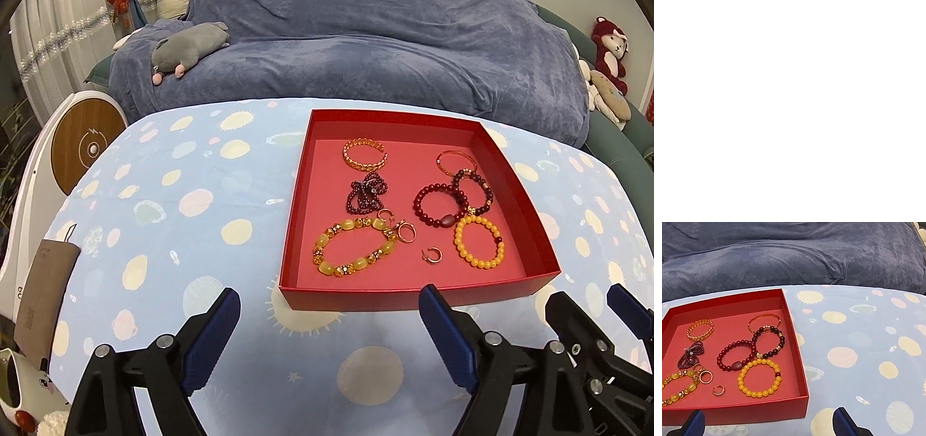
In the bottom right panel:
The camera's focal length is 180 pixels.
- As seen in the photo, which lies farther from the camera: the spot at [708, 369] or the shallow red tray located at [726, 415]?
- The spot at [708, 369] lies farther out.
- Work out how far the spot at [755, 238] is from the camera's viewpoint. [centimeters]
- Close to 109.5cm.
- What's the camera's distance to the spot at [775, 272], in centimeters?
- It's about 84.6cm away.
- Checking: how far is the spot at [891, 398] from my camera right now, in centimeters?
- It's 22.0cm away.
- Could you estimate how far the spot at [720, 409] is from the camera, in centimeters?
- Estimated at 15.9cm.
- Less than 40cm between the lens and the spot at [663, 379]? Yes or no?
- yes
